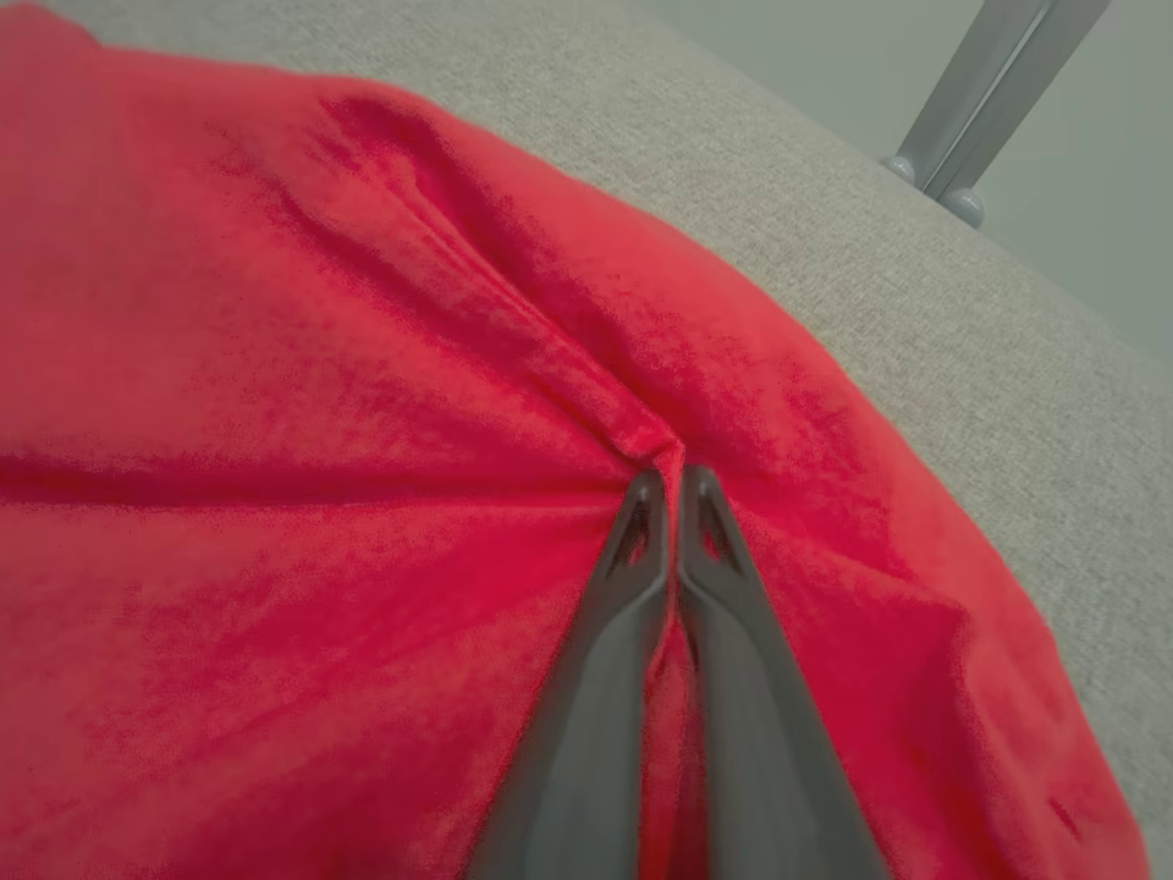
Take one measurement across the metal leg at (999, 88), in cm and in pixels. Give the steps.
Actual span ≈ 7.2 cm
Endpoints: (950, 59), (1031, 107)
Apparent span = √((1031 - 950)² + (107 - 59)²) = 94 px
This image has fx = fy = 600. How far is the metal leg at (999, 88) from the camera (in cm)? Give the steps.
Depth = focal length × actual span / apparent span = 600 × 7.2 / 94 = 46.0 cm
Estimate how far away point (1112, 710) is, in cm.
12.5
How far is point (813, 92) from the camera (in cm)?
52.7
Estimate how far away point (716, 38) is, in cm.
54.6
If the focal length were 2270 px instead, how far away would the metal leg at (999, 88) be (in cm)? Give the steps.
Depth = focal length × actual span / apparent span = 2270 × 7.2 / 94 = 173.9 cm
